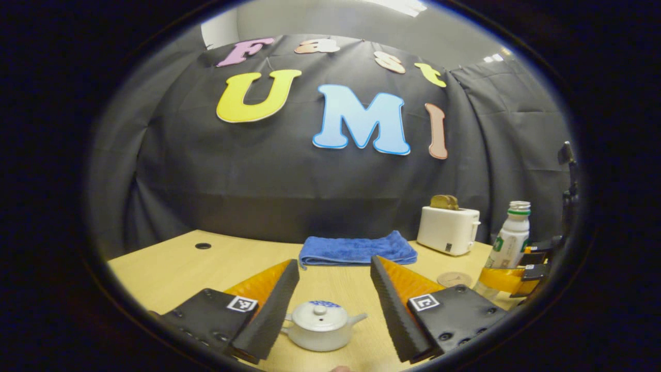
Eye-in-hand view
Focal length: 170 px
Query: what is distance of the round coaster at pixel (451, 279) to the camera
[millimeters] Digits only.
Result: 265
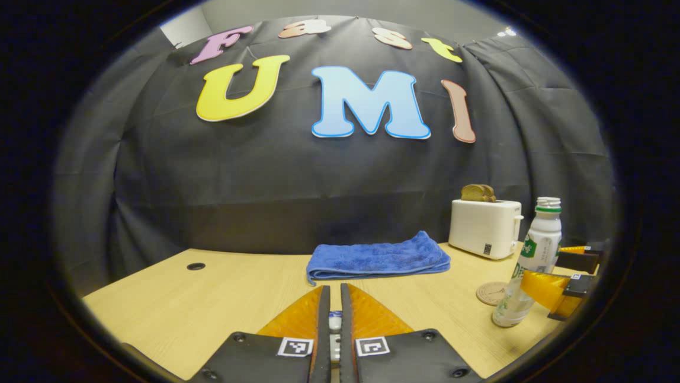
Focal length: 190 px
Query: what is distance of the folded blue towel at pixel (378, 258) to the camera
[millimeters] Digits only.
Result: 412
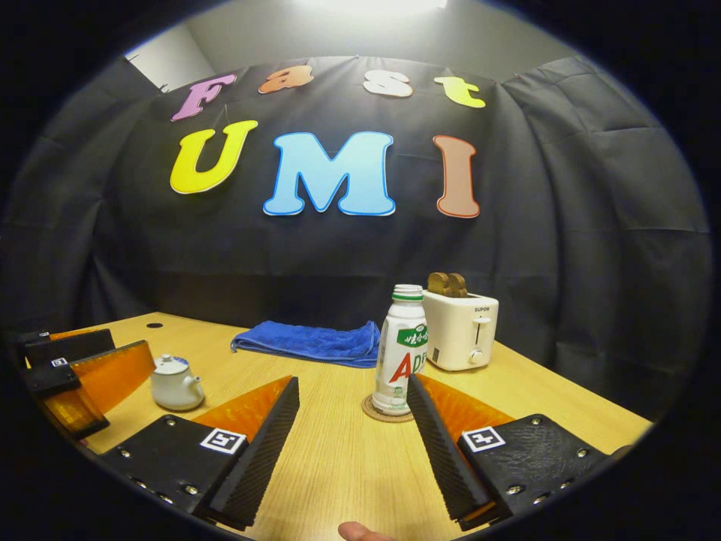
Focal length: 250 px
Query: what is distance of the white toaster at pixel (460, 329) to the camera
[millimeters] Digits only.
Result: 392
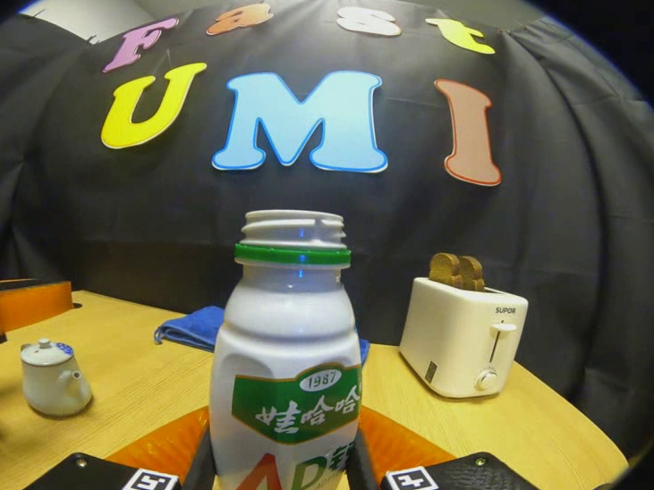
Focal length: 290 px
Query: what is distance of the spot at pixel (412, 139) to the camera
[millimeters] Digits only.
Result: 530
